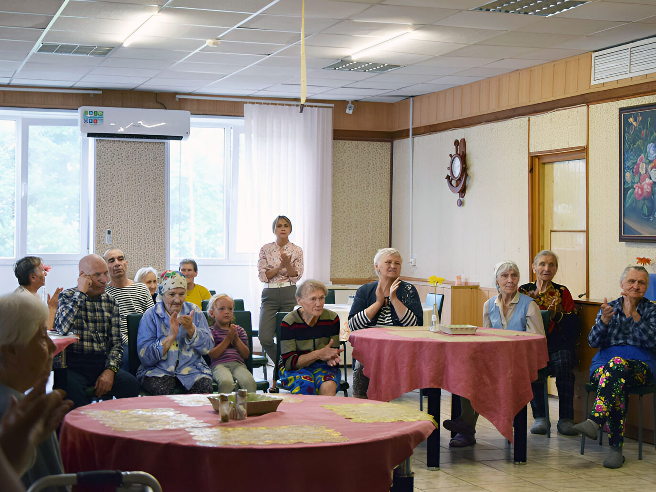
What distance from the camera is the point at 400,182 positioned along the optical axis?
10.3 m

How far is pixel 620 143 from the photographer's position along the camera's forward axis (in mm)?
6641

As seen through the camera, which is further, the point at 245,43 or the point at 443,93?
the point at 443,93

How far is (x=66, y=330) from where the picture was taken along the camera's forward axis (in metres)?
4.87

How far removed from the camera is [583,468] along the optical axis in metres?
4.98

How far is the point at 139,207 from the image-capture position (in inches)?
372

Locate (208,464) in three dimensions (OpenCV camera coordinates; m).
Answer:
(-0.37, 0.68, 2.54)

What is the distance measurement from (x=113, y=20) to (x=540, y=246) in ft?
14.4

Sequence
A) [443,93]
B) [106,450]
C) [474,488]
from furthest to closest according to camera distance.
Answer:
[443,93] → [474,488] → [106,450]

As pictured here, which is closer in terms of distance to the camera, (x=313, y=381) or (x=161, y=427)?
(x=161, y=427)

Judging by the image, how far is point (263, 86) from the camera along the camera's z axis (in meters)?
9.17

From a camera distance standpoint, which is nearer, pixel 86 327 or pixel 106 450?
pixel 106 450

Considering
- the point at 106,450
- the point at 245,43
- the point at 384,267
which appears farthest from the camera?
the point at 245,43

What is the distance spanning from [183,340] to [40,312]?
284 centimetres

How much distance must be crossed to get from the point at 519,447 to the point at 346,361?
4236 millimetres

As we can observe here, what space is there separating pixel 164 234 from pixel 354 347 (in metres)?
4.93

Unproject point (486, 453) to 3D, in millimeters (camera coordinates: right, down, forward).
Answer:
(1056, 1377, 5330)

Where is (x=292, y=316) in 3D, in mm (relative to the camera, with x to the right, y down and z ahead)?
(-213, 428, 4897)

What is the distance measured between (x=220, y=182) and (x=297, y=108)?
138 cm

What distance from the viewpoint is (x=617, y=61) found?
670 centimetres

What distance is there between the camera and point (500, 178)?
8344mm

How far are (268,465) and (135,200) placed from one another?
7.33 metres

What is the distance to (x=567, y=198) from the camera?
295 inches
